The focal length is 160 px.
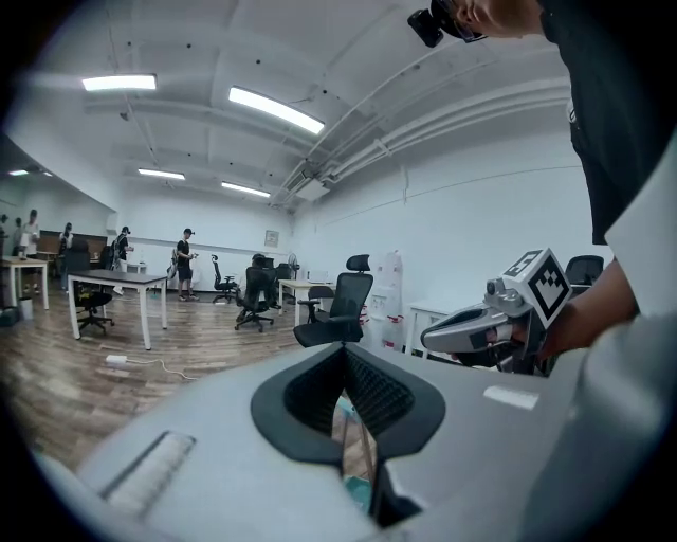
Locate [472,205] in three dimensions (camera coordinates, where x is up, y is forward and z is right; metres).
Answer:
(0.710, 1.429, 1.476)

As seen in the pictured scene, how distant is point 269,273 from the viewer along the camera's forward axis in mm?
2301

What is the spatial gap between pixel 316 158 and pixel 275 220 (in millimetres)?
2850

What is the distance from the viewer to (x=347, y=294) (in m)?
1.613

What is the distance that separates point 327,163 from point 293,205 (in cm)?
270.0

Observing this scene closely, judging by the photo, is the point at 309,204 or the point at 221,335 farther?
the point at 309,204

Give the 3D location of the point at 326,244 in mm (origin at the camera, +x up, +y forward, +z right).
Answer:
(567, 3580, -331)

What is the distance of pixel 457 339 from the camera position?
0.142m

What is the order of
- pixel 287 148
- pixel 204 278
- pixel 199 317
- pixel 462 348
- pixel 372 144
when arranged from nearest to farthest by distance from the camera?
1. pixel 462 348
2. pixel 372 144
3. pixel 199 317
4. pixel 287 148
5. pixel 204 278

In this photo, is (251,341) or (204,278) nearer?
(251,341)

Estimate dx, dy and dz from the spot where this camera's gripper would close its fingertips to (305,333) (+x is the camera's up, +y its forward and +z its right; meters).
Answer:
(-0.516, 1.212, -0.320)

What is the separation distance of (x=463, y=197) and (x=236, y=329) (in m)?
3.525

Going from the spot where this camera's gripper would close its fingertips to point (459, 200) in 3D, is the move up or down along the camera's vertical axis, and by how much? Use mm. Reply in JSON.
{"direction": "up", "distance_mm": 858}

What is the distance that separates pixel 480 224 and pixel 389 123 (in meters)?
2.141

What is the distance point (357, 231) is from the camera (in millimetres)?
2844

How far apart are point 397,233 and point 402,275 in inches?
24.29

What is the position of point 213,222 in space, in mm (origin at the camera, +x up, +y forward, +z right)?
(1352, 3856, -3740)

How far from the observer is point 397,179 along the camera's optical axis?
2231 millimetres

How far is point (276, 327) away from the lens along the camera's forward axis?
8.003 feet

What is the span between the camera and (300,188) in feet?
11.109

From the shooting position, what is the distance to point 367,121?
2.055 m

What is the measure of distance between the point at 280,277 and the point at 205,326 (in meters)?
3.129

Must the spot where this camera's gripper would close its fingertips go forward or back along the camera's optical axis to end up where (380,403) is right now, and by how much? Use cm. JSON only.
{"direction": "back", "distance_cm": 4.3}

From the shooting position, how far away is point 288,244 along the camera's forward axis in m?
5.387

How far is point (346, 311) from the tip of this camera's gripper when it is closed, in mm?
1463

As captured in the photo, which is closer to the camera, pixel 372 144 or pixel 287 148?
pixel 372 144

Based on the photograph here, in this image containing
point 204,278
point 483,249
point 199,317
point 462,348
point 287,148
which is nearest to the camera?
point 462,348
